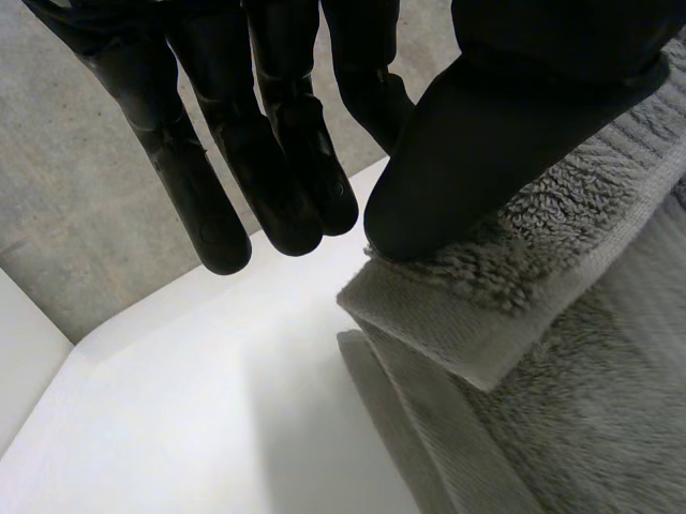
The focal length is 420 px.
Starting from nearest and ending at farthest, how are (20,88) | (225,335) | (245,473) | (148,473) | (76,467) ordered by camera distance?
1. (245,473)
2. (148,473)
3. (76,467)
4. (225,335)
5. (20,88)

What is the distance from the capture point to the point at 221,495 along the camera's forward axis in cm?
18.6

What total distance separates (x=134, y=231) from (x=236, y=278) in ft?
0.629

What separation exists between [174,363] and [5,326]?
0.253 metres

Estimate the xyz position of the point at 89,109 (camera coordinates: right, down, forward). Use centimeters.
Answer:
(-30.0, -17.8, 49.1)

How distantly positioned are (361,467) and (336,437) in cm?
2.3

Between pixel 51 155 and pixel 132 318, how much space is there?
21.4 cm

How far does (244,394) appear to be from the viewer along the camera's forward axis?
0.249 meters

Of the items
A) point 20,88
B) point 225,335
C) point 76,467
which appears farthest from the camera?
point 20,88

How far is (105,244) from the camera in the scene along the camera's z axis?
21.15 inches

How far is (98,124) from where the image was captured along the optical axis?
19.60 inches

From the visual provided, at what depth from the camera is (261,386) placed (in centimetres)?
24.9

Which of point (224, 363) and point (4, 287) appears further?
point (4, 287)

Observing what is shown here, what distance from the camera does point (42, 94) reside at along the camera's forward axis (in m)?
0.474

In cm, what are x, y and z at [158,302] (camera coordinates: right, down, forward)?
(-22.8, 5.2, 51.4)

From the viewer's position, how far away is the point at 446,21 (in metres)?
0.584

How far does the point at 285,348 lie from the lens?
0.895 ft

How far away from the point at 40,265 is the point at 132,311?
0.124 m

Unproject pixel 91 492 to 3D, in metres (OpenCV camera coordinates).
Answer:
(-0.143, 0.132, 0.237)

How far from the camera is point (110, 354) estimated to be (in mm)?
433

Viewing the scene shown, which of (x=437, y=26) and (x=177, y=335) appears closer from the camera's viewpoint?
(x=177, y=335)

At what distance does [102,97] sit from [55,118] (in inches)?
2.26

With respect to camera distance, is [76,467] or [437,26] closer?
[76,467]
